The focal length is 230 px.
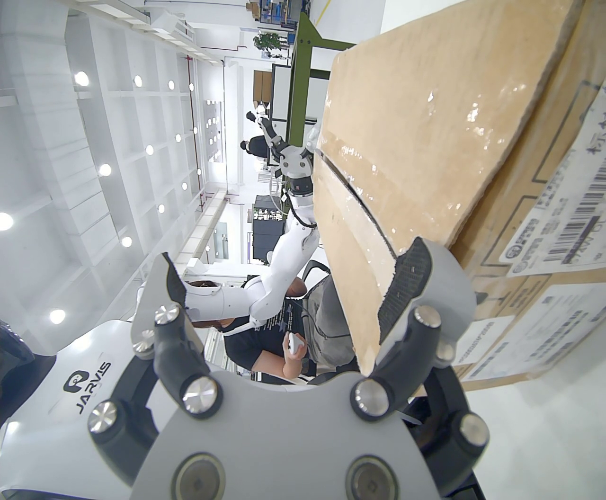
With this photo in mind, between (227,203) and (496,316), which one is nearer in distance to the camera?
(496,316)

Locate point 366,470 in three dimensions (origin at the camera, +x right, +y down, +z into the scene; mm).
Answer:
(15, 48, 43)

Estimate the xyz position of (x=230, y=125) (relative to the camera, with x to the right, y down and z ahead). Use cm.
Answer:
(-177.2, -328.3, 637.3)

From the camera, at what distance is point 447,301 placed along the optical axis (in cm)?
7.0

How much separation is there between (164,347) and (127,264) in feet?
19.64

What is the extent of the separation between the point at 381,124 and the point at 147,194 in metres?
6.34

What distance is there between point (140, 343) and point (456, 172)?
0.431 ft

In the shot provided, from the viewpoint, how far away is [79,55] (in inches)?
145.75

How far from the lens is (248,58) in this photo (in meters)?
5.88

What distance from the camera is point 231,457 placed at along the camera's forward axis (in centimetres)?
4.6

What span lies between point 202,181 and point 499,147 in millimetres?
7758

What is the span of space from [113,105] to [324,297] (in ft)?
19.02

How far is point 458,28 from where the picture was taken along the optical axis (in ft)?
0.26

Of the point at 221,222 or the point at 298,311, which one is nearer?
the point at 298,311

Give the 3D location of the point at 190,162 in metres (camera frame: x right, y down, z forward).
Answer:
(-3.096, -2.359, 6.776)

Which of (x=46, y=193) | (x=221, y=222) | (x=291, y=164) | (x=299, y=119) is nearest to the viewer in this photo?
(x=291, y=164)

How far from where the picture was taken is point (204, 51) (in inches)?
233.33

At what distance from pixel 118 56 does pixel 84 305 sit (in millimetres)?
4933

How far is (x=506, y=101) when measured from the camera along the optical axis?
62mm

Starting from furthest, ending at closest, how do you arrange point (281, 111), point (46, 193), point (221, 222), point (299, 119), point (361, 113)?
point (221, 222)
point (46, 193)
point (281, 111)
point (299, 119)
point (361, 113)

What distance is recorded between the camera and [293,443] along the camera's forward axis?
4.8 centimetres

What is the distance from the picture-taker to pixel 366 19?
78.05 inches

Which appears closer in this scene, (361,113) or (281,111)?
(361,113)
